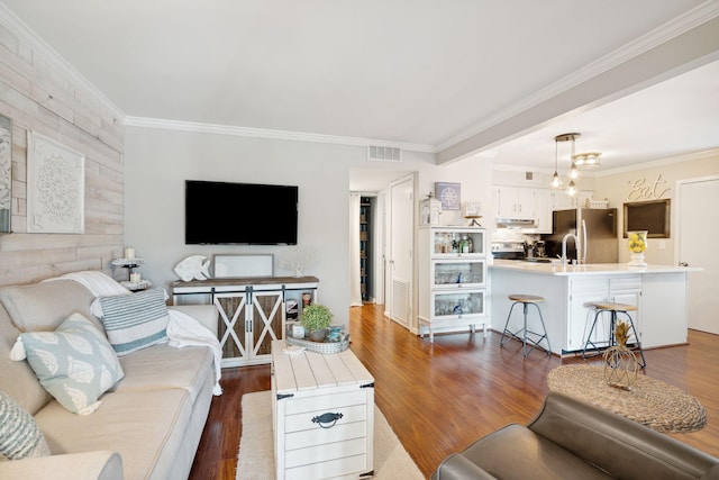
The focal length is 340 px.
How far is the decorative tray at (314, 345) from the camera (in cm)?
211.3
